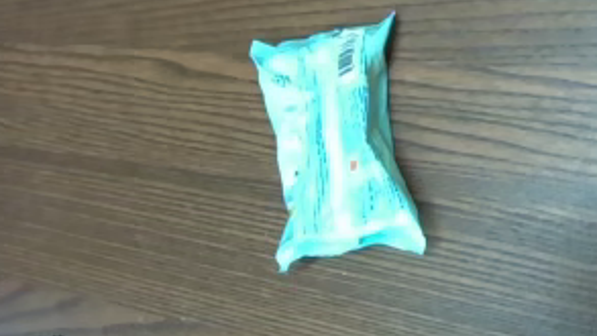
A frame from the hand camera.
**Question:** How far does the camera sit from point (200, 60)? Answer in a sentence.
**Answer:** The camera is 42.0 cm from point (200, 60).

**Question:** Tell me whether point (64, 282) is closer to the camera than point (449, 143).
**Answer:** no

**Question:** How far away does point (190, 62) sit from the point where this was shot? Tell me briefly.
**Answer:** About 42.4 cm from the camera.

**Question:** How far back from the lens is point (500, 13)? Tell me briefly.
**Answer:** 32.8 cm.

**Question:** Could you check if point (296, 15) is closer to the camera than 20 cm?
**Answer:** no

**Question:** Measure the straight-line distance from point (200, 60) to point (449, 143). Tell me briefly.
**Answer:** About 16.9 cm apart.

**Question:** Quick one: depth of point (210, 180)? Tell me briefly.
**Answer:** 41.3 cm or so.

